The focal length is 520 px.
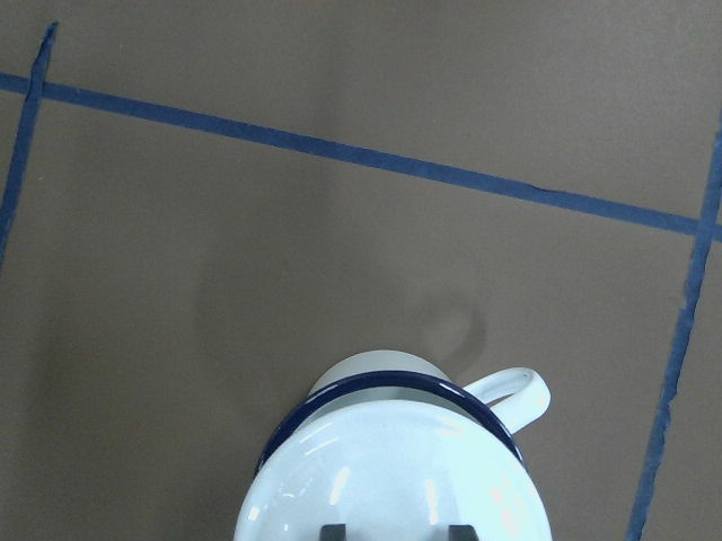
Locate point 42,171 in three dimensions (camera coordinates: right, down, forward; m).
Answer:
(-0.185, -0.059, 0.303)

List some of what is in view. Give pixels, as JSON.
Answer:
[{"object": "lid", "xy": [396, 486]}]

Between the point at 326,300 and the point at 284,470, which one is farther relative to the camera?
the point at 326,300

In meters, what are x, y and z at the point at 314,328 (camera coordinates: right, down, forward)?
(-0.027, 0.032, 0.303)

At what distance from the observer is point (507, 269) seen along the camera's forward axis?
0.300 metres

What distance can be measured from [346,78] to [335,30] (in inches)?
1.09

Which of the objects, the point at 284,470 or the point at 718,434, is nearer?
the point at 284,470

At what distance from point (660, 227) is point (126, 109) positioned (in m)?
0.313

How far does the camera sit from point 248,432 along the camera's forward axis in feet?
0.994

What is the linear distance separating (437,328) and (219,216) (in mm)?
141

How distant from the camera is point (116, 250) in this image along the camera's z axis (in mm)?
303

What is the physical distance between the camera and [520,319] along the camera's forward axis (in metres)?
0.301

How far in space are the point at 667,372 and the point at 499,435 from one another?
0.150 m

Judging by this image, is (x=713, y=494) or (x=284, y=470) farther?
(x=713, y=494)

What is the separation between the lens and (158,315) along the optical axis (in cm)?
30.3

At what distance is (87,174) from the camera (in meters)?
0.302

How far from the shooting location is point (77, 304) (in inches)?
11.97

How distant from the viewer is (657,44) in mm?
296
